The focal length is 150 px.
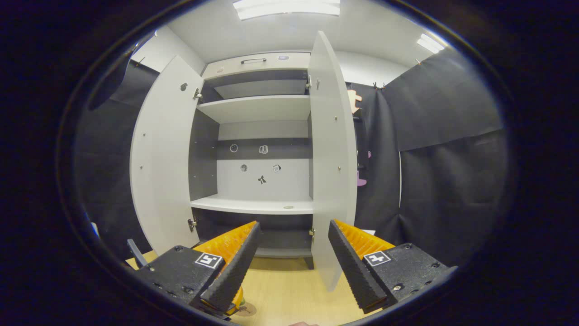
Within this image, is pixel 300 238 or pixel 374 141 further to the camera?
pixel 374 141

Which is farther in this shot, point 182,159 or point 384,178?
point 384,178

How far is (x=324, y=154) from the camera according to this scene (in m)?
0.335

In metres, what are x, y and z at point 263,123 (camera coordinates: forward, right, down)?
(0.772, -0.147, -0.276)

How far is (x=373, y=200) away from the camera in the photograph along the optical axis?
0.950 m

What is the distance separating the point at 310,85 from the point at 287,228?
0.830m

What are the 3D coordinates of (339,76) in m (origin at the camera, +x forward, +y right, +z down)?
(0.213, 0.095, -0.195)

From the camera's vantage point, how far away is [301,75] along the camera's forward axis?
0.526m

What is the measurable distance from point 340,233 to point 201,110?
0.718 metres

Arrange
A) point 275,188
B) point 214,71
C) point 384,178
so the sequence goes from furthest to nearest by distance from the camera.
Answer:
point 384,178, point 275,188, point 214,71

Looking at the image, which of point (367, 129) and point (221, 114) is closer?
point (221, 114)

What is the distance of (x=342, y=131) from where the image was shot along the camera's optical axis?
0.218 metres

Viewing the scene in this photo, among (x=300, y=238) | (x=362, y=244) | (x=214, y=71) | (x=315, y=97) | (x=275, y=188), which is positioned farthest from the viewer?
(x=275, y=188)

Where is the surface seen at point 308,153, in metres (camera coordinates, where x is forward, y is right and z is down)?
(0.781, 0.099, -0.082)

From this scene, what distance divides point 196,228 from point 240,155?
500 mm

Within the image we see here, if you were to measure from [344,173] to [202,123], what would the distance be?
668mm

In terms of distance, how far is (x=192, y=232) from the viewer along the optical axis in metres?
0.451

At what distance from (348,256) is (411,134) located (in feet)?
3.616

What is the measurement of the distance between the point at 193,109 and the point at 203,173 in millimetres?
346

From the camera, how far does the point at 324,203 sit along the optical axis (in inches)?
13.07

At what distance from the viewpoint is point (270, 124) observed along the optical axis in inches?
30.43

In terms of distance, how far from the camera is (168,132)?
0.349 m

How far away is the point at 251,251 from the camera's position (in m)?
0.107
